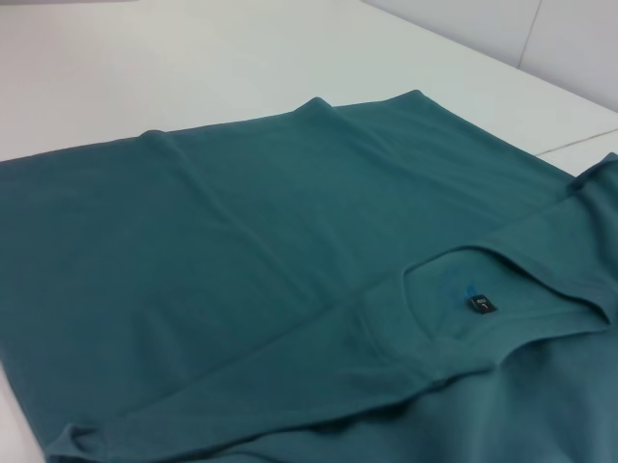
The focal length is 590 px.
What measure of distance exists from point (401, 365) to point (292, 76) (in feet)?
1.475

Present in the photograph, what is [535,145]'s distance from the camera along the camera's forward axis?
636 millimetres

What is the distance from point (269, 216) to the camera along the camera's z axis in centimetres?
43.9

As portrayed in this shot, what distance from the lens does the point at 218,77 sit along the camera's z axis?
65.5cm

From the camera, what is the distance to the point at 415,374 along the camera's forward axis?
0.328 meters

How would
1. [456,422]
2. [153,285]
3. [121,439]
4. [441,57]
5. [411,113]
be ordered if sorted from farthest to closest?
[441,57] → [411,113] → [153,285] → [456,422] → [121,439]

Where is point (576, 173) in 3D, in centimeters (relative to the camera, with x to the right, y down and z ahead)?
(27.3, -6.2, 59.2)

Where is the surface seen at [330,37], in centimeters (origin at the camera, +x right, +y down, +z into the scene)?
(4.0, -28.5, 84.8)

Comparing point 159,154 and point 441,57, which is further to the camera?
point 441,57

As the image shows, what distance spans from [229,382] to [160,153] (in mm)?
248

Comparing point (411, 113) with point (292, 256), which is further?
point (411, 113)

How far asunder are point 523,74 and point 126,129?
1.925 feet

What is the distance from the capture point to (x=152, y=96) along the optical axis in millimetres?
583

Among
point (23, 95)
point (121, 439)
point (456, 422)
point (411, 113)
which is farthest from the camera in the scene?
point (411, 113)

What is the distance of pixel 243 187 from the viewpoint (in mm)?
467

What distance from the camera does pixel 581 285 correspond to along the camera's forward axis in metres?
0.424

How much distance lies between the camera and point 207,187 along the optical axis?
45.9 centimetres

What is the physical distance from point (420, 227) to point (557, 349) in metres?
0.139

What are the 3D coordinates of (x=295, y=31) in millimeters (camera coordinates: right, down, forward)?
(-10, -291, 844)

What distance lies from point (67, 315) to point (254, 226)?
146 mm

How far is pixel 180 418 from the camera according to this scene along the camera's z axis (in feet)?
0.925

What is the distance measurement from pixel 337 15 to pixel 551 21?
1.052 feet

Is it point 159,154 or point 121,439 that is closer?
point 121,439
